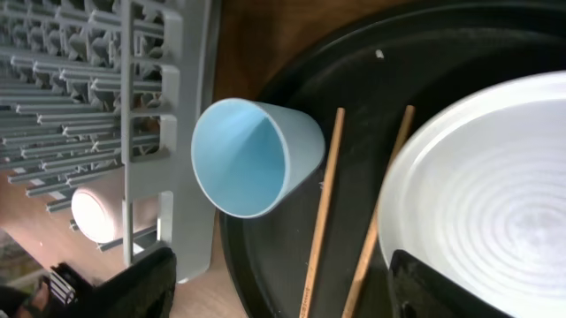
Coming at the wooden chopstick at (x=363, y=268) from the side nearest the gripper: is that from the right or left in the image?
=> left
In a mirrored copy of this image, which would be further right, the cup at (x=258, y=140) or the wooden chopstick at (x=363, y=268)?
=> the cup
If the image were displayed upside down on a monitor, which of the cup at (x=258, y=140) or the wooden chopstick at (x=363, y=268) would a viewer see further down the screen?
=> the cup
